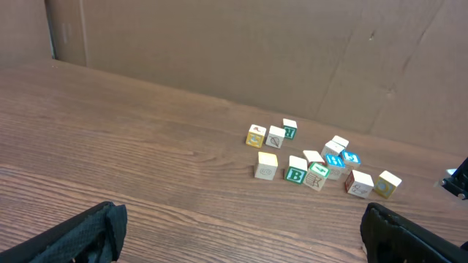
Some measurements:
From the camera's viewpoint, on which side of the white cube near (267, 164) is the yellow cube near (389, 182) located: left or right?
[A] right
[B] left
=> A
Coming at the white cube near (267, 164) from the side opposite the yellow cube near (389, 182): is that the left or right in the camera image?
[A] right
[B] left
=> B
